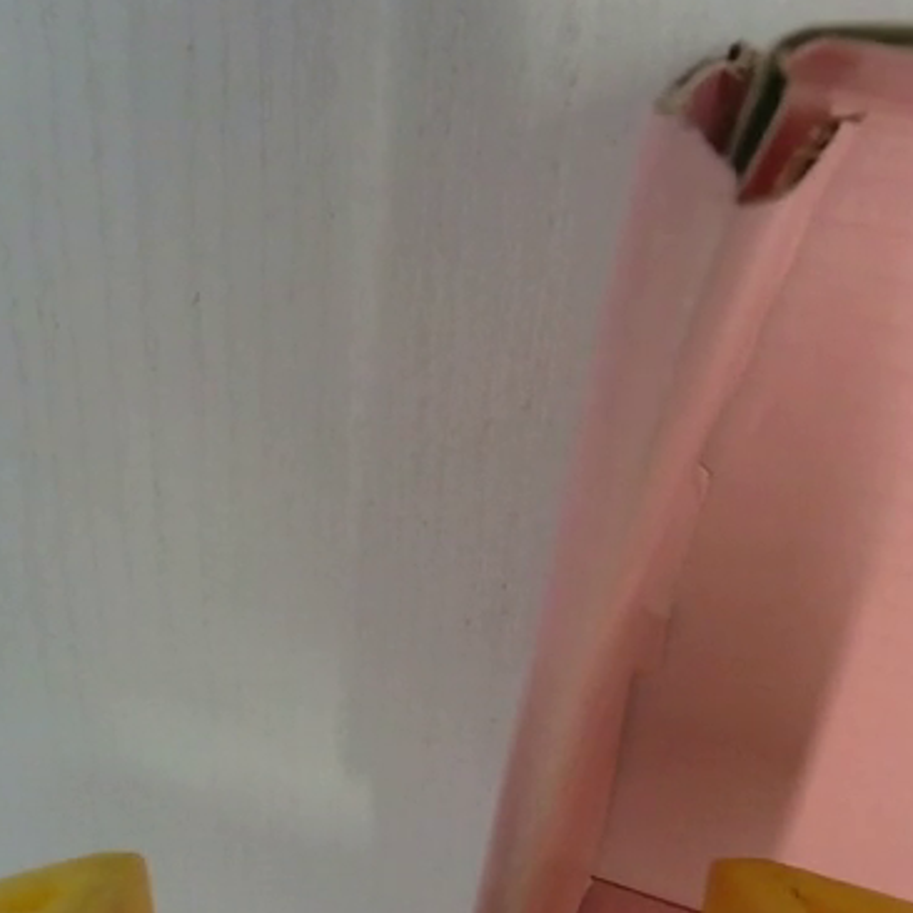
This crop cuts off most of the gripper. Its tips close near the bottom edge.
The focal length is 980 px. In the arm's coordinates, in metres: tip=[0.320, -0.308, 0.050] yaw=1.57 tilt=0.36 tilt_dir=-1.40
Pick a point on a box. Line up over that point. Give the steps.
Box: pixel (617, 692)
Going straight down, the gripper lands at: (518, 702)
Offset right in the picture: about 0.012 m
Offset up in the picture: about 0.006 m
Picture right, in the arm's axes = (cos(yaw), sin(yaw)) = (cos(1.57), sin(1.57)) = (0.001, 1.000)
Picture up, in the arm's axes = (-sin(yaw), cos(yaw)) = (-1.000, 0.001)
Move = offset right * picture right + offset up * picture up = 0.012 * (0.001, 1.000) + 0.006 * (-1.000, 0.001) = (-0.006, 0.012) m
New position = tip + move = (0.320, -0.308) + (-0.006, 0.012) = (0.314, -0.296) m
Distance to move = sqrt((-0.006)^2 + 0.012^2) = 0.013 m
Lined up before moving (within 0.02 m)? 0.013 < 0.02, so yes
